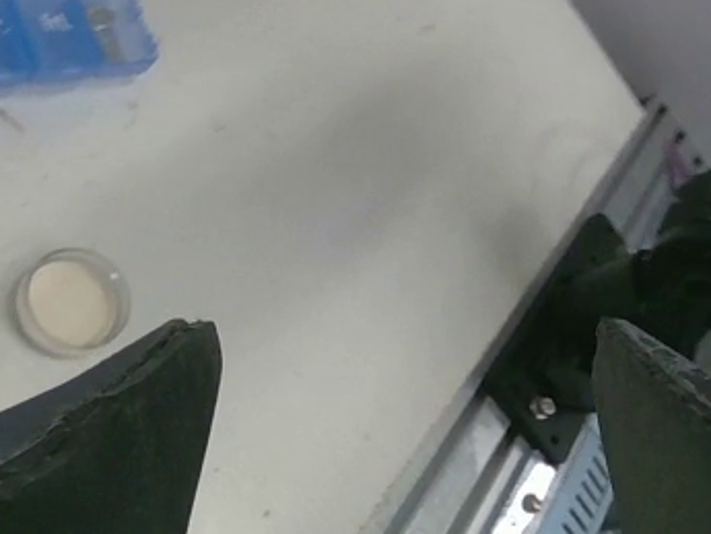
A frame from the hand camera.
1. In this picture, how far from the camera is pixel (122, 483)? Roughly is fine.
11 centimeters or so.
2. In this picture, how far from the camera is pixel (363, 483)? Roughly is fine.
38 centimeters or so.
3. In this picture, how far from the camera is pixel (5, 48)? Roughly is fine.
31 centimeters or so.
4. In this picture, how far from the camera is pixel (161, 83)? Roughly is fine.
38 centimeters or so.
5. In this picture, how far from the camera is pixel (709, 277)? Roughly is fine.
41 centimeters or so.
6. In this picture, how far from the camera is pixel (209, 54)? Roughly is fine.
41 centimeters or so.
